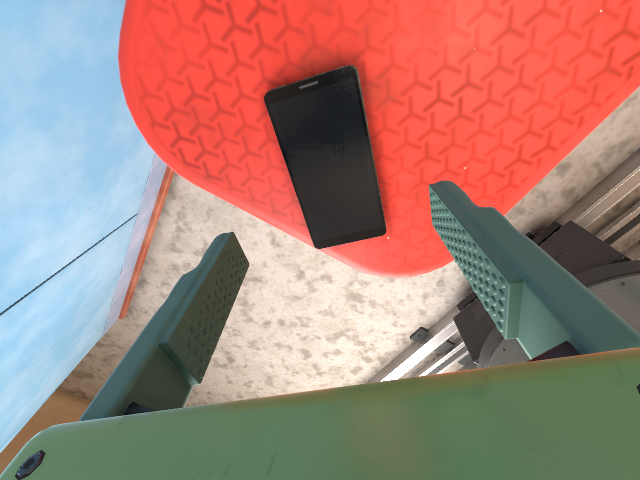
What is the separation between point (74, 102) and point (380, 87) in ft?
1.123

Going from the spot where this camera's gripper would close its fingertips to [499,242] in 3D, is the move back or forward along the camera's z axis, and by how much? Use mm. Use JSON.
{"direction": "back", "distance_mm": 62}

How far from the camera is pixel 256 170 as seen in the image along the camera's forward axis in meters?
0.231

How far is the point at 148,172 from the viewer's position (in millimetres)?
598

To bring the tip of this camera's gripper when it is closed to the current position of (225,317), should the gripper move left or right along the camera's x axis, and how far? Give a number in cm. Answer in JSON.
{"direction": "left", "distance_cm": 4.5}

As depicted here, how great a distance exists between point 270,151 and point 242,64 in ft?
0.193

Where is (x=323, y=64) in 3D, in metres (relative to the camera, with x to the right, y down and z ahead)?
(0.002, -0.116, 0.192)

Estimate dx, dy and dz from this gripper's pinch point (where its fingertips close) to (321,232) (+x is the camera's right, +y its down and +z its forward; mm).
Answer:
(-4, 0, 102)

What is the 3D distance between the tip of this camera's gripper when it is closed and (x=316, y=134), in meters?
0.092

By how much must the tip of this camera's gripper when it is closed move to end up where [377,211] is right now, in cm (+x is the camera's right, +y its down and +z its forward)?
(4.1, -1.7, 8.9)

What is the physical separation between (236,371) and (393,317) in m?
0.633

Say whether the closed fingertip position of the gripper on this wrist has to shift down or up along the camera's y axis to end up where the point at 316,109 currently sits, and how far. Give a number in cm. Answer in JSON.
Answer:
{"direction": "up", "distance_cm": 8.3}

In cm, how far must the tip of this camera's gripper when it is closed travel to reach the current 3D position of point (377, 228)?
10.6

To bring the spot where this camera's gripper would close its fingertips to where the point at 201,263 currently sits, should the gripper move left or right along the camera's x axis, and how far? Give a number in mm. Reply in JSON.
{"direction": "left", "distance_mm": 57}

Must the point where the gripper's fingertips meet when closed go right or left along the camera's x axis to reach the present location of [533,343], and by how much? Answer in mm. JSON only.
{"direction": "right", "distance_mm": 48}

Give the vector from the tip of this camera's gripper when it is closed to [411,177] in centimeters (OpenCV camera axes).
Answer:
(6.6, -4.3, 8.2)

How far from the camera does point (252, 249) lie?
0.816 metres

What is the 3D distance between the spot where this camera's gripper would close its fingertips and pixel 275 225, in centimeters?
11.9

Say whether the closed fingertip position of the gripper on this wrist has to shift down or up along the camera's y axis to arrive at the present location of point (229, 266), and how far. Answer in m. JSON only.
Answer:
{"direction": "down", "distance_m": 0.019}

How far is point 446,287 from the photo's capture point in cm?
85.3
